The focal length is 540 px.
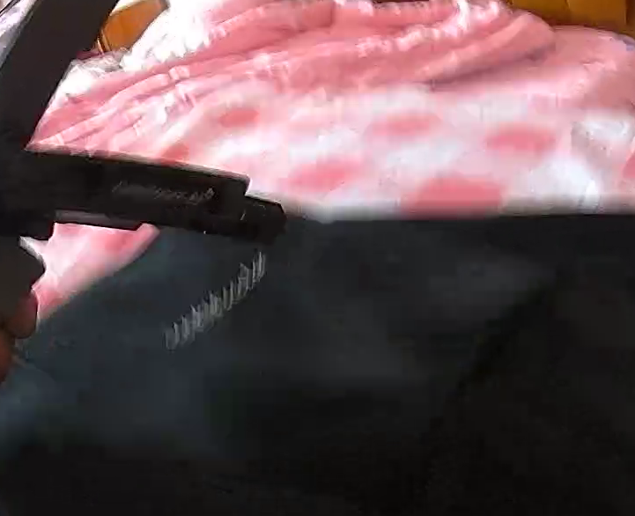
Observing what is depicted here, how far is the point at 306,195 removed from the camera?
0.39 meters

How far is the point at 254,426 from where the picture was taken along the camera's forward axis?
19.8 centimetres

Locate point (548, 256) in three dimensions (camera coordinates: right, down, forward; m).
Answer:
(0.106, -0.005, 0.238)

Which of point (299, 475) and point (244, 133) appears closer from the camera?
point (299, 475)

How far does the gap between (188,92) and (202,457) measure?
776 millimetres

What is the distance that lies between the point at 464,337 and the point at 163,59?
130.8 centimetres

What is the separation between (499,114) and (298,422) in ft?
1.18

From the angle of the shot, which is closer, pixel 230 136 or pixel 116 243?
pixel 116 243

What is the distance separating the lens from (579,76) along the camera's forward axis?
96.8 centimetres

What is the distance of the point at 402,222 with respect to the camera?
29.4cm

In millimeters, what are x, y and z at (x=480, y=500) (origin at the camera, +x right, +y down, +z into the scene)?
(51, 71, 148)

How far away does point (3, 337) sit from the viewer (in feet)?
0.64

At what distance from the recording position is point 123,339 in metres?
0.27

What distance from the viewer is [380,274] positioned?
0.26m

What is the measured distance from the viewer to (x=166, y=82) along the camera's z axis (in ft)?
3.86

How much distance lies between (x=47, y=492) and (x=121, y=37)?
128.39 inches

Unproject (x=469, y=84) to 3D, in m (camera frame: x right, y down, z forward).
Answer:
(0.279, -0.336, 0.960)

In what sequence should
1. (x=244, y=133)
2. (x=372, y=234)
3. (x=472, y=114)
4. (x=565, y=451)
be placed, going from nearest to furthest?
(x=565, y=451) < (x=372, y=234) < (x=472, y=114) < (x=244, y=133)

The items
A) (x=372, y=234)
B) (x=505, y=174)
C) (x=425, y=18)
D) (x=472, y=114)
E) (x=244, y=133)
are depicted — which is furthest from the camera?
(x=425, y=18)

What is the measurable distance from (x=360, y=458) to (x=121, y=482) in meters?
0.10

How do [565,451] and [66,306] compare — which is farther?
[66,306]

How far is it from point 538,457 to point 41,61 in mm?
220

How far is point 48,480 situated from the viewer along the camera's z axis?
0.651 feet
